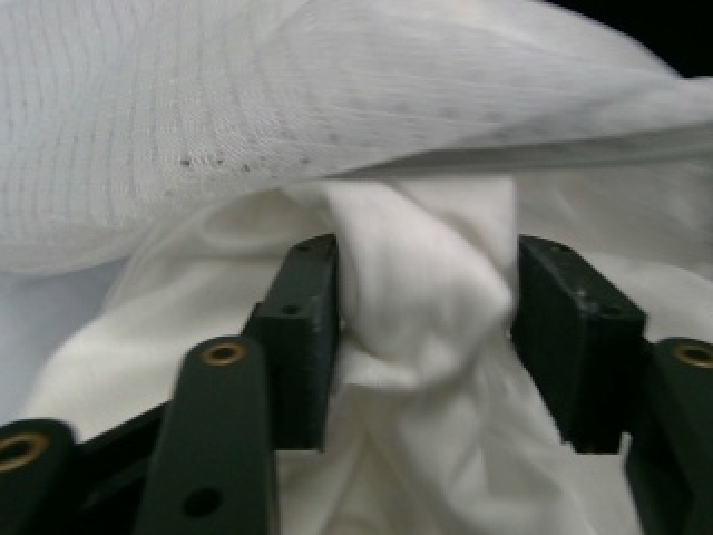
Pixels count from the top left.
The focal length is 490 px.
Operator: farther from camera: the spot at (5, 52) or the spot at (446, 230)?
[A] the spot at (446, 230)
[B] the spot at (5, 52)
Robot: [B] the spot at (5, 52)
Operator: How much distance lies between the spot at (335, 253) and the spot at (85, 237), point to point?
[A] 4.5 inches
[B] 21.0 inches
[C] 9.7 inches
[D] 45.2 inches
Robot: [A] 4.5 inches
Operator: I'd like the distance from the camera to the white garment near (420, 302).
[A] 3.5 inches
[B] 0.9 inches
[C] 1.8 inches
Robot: [A] 3.5 inches
